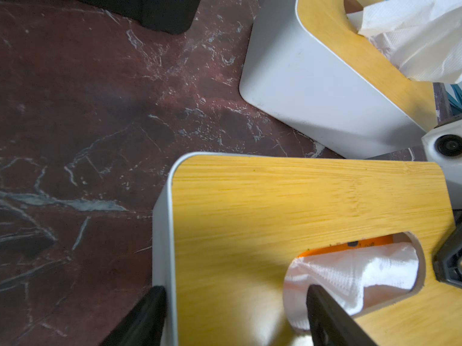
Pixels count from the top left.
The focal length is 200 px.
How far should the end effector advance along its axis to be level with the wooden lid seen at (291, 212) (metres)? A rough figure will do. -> 0.02
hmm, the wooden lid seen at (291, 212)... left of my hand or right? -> right
